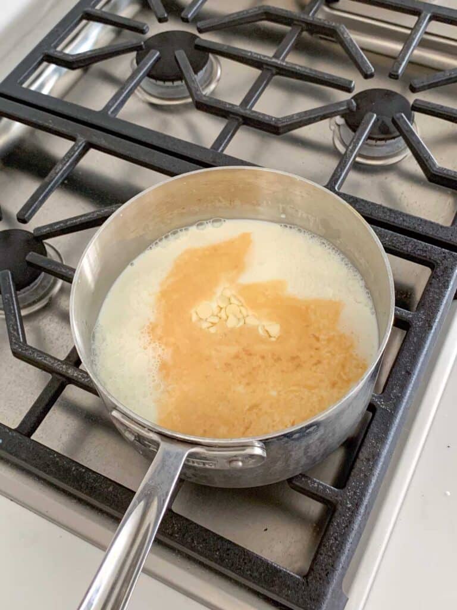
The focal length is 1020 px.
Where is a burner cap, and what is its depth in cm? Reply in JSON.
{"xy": [168, 52], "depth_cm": 91.3}
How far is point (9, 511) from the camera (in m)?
0.724
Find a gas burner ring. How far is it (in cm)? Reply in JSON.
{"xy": [370, 145], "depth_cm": 86.1}
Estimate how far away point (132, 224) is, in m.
0.769
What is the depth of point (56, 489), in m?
0.728
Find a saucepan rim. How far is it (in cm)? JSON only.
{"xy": [243, 438], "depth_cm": 61.0}
